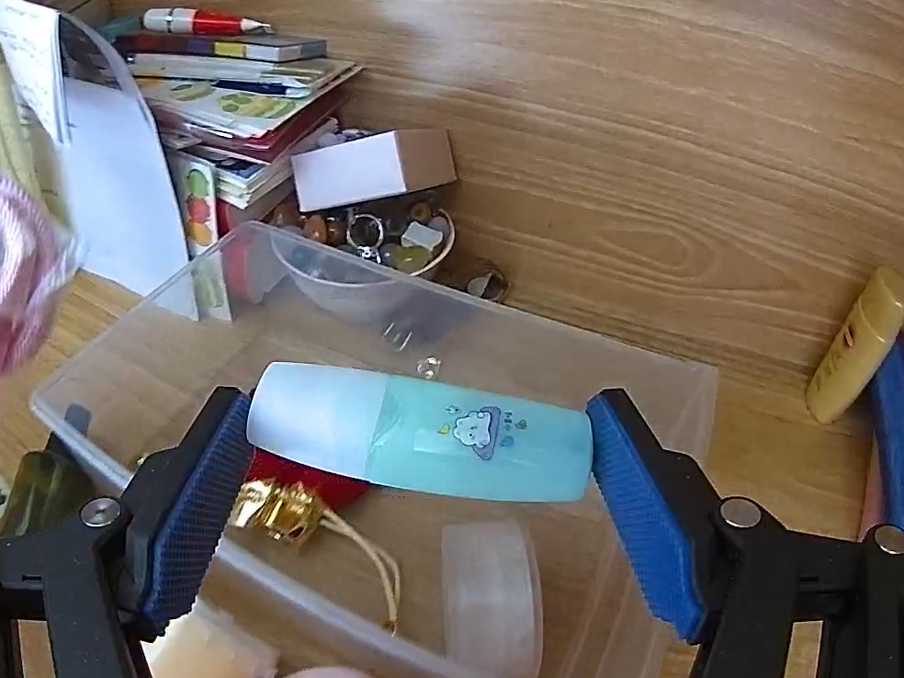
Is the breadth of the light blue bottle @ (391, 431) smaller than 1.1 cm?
no
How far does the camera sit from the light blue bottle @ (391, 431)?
11 cm
